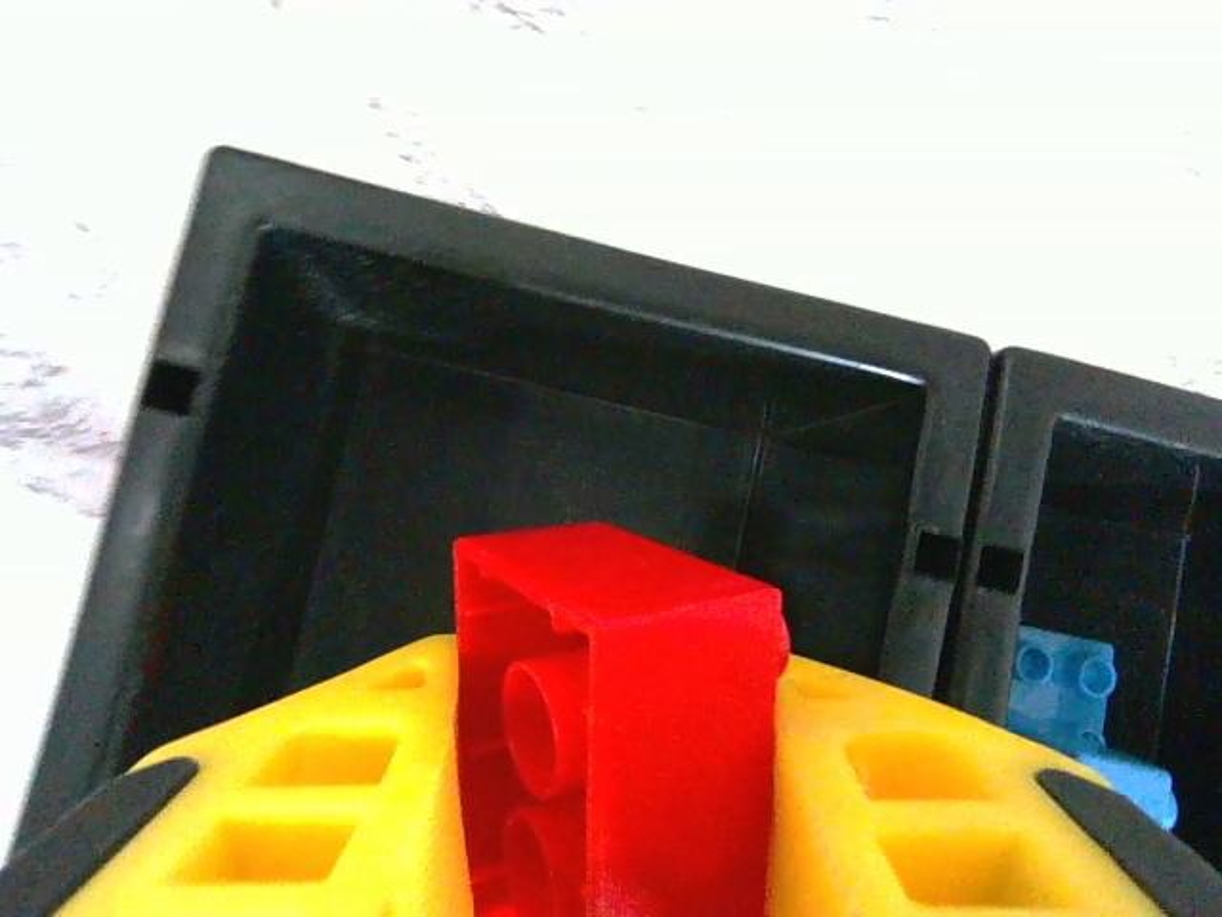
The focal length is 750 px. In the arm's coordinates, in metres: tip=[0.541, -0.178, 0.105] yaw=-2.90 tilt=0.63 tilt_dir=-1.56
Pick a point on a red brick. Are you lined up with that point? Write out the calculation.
Red brick: pixel (621, 690)
Where the gripper would land if it went straight down: (615, 688)
Error right in the picture ≈ -0.004 m
Error up in the picture ≈ 0.006 m
Picture right, in the arm's axes = (cos(yaw), sin(yaw)) = (cos(-2.90), sin(-2.90)) = (-0.971, -0.239)
Picture up, in the arm's axes = (-sin(yaw), cos(yaw)) = (0.239, -0.971)
Move = error right × picture right + error up × picture up = -0.004 × (-0.971, -0.239) + 0.006 × (0.239, -0.971) = (0.005, -0.005) m
New position = tip + move = (0.541, -0.178) + (0.005, -0.005) = (0.546, -0.183) m
Length of the move = √(0.005² + (-0.005)²) = 0.007 m
Lined up (within 0.02 m)? 0.007 < 0.02, so yes
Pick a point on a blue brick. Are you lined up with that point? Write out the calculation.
Blue brick: pixel (1062, 677)
Where the gripper would land if it went straight down: (615, 688)
Error right in the picture ≈ 0.115 m
Error up in the picture ≈ -0.014 m
Picture right, in the arm's axes = (cos(yaw), sin(yaw)) = (cos(-2.90), sin(-2.90)) = (-0.971, -0.239)
Picture up, in the arm's axes = (-sin(yaw), cos(yaw)) = (0.239, -0.971)
Move = error right × picture right + error up × picture up = 0.115 × (-0.971, -0.239) + (-0.014) × (0.239, -0.971) = (-0.115, -0.014) m
New position = tip + move = (0.541, -0.178) + (-0.115, -0.014) = (0.426, -0.192) m
Length of the move = √((-0.115)² + (-0.014)²) = 0.116 m
Lined up (within 0.02 m)? 0.116 ≥ 0.02, so no
